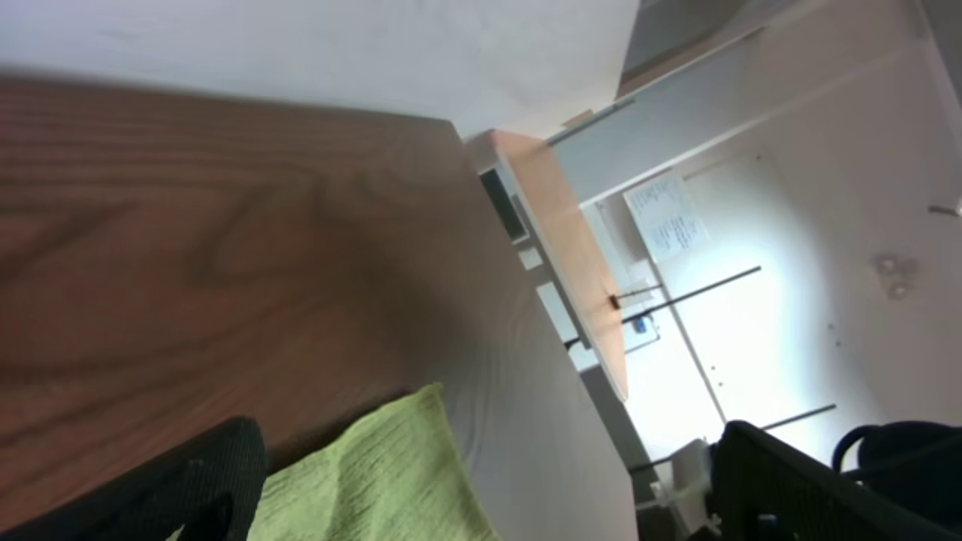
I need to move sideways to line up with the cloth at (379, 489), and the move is seven centimetres left.
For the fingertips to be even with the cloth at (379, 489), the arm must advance fifteen centimetres.
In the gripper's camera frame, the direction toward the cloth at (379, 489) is down.
